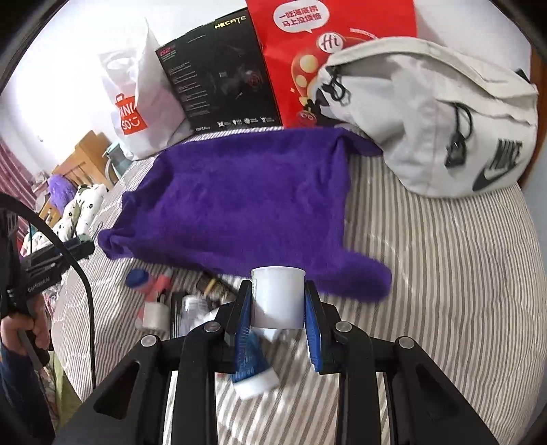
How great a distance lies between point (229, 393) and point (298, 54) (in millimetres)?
406

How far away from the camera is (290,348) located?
163 mm

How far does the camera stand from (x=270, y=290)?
10.0cm

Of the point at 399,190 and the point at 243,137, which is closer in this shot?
the point at 399,190

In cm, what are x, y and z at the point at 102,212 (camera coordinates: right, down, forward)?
(-42.9, -4.9, 38.0)

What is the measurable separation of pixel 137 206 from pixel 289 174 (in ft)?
0.832

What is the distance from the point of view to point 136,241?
228mm

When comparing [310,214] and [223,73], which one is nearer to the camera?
[310,214]

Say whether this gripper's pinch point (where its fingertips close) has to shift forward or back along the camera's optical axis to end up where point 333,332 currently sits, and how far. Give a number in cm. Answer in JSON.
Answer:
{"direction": "back", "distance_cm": 5.7}

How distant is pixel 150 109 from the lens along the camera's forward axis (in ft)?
1.048

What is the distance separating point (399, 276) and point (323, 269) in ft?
0.276

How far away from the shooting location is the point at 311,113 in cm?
29.5

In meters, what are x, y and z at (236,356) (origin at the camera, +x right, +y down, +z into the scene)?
(-0.015, 0.043, 0.064)

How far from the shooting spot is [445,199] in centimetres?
20.3

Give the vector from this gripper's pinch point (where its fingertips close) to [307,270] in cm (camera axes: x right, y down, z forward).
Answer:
(2.2, -0.8, 3.0)

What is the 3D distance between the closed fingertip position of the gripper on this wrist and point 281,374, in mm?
87

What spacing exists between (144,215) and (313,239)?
0.913 feet

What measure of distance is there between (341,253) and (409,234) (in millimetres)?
100

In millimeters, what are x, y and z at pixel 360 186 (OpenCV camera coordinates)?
(102, -57, 242)

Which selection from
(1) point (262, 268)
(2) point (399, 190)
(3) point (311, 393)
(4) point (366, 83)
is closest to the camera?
(1) point (262, 268)

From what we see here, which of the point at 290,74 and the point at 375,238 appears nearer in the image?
the point at 375,238

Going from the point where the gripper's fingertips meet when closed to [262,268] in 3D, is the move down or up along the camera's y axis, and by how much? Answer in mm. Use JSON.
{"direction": "up", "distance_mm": 19}

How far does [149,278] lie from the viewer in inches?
8.47

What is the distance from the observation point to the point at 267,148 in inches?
11.67

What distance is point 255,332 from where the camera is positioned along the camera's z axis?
0.524 ft

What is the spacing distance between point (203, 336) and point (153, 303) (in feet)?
0.540

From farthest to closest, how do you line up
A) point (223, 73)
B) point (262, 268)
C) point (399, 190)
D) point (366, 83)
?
point (223, 73) > point (399, 190) > point (366, 83) > point (262, 268)
